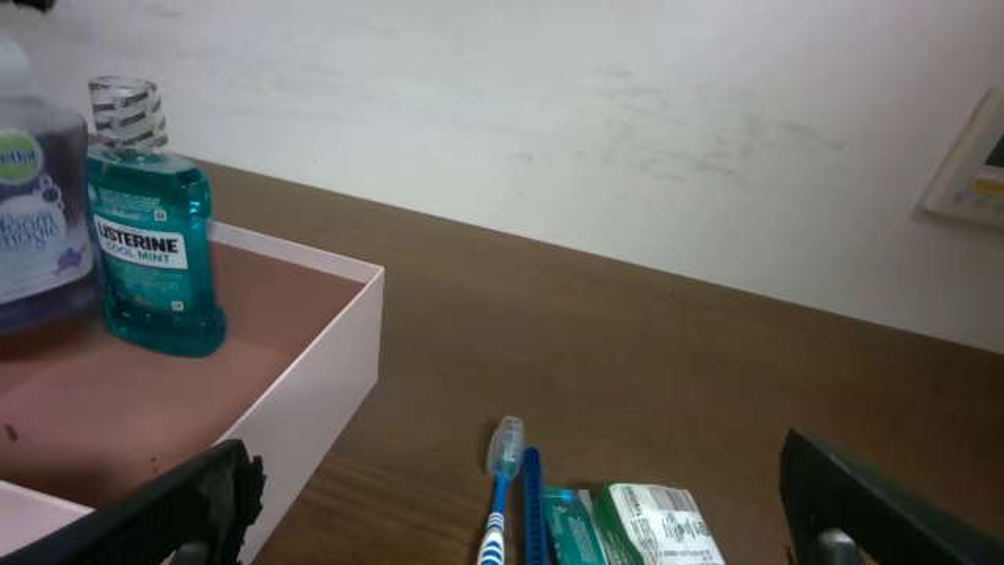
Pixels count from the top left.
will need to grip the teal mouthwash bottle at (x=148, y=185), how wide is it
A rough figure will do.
Close to 7 cm.

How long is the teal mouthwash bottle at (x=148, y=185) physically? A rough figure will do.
I'd put the teal mouthwash bottle at (x=148, y=185) at 17 cm.

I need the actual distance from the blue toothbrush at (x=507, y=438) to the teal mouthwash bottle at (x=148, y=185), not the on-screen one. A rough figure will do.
~25 cm

